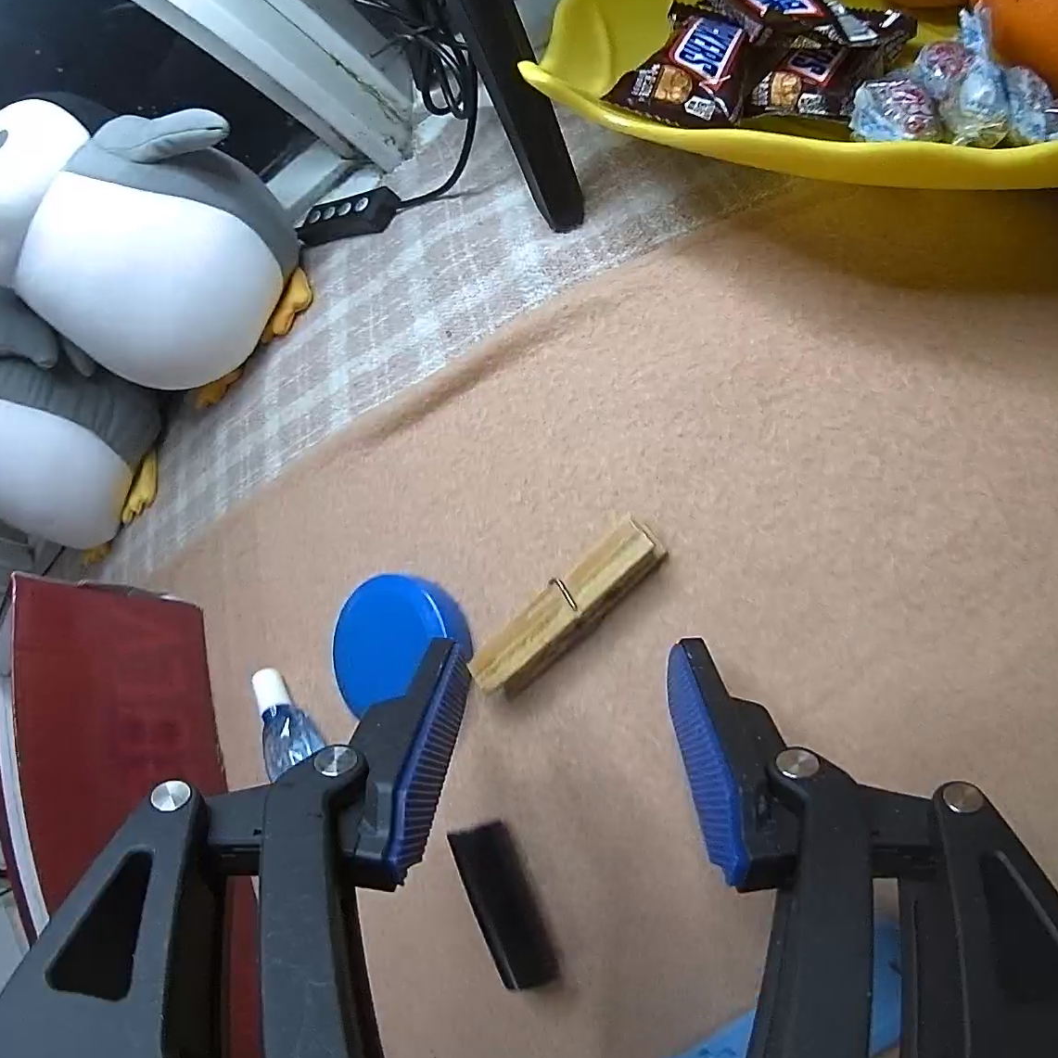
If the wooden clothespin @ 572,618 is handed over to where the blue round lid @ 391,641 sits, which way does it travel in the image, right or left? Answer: left
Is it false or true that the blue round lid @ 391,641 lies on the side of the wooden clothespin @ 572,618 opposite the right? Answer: true
